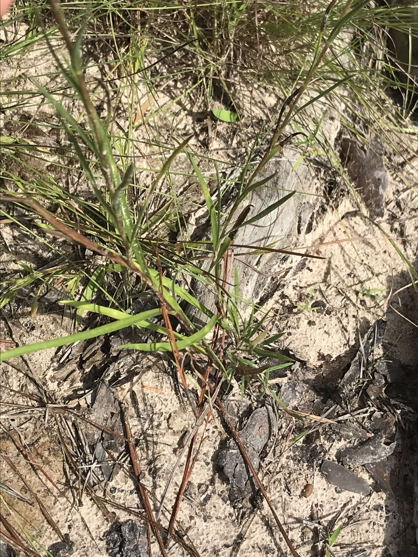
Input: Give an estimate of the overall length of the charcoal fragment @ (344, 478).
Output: 1.3 inches.
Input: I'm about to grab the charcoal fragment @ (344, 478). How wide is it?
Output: 0.5 inches.
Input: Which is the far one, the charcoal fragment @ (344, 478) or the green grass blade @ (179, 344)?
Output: The charcoal fragment.
